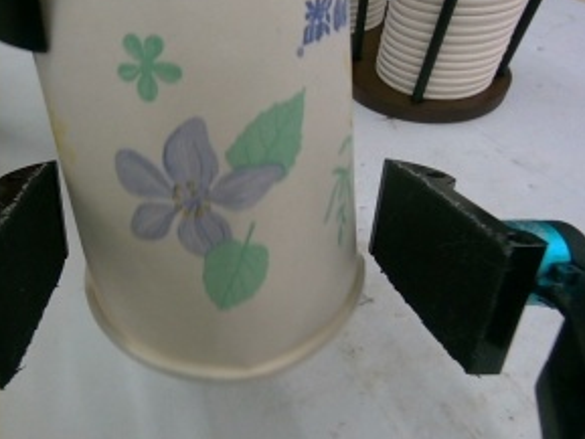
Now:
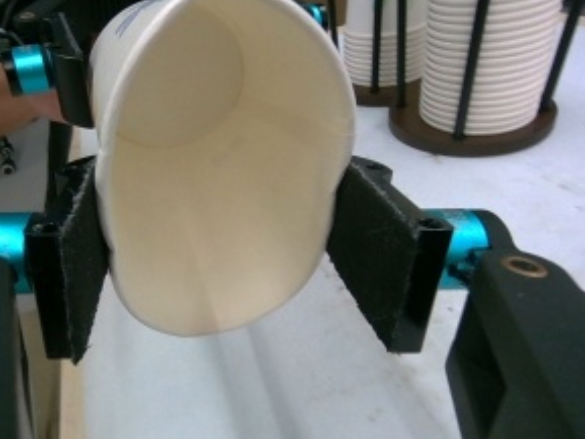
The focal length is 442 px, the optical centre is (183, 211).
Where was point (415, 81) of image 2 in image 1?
[375, 29]
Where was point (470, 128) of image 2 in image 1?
[429, 92]
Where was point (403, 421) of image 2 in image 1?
[368, 438]
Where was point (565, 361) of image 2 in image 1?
on the gripper
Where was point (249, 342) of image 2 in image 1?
hidden
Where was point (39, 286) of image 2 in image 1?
on the gripper
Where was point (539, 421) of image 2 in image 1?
on the gripper
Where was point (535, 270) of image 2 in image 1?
on the gripper
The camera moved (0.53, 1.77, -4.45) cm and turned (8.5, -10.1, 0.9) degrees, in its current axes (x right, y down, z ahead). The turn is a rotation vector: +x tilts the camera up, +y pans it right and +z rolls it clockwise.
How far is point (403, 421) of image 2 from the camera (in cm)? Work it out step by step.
Match in image 1: (368, 438)
Lens distortion: small
Corrected for the turn = (368, 438) rotated by (-8.5, 10.1, -0.9) degrees = (499, 555)
Disparity in y = 555 - 421 = 134 px
Pixels from centre = 555 - 211 = 344 px
Depth = (focal length * move down - pixels from centre * move ahead) / disparity = (442 * 1.77 - 344 * (-4.45)) / 134 = (782.34 - (-1530.8)) / 134 = 2313.14 / 134 = 17.3 cm
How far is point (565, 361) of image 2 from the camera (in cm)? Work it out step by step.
Match in image 1: it moves with the camera, so can't triangulate
Depth by eye ≈ 5.4 cm
